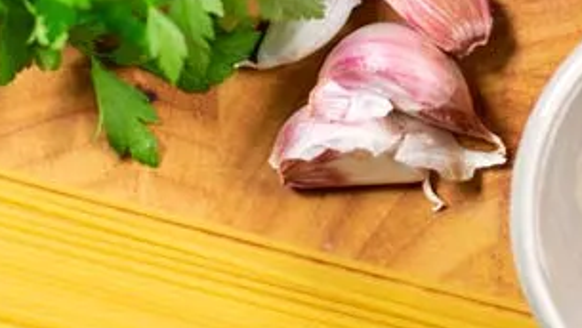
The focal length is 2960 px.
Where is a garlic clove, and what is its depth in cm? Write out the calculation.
Pixel: (374, 153)
Edges: (273, 151), (506, 155)
Span in the image = sqrt((506 - 273)^2 + (155 - 151)^2) = 233 px
Actual span ≈ 4.7 cm
Distance = focal length * actual span / span in the image = 2960 * 4.7 / 233 = 59.7 cm
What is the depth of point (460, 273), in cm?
61.5
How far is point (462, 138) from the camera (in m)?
0.606
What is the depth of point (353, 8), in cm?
61.5
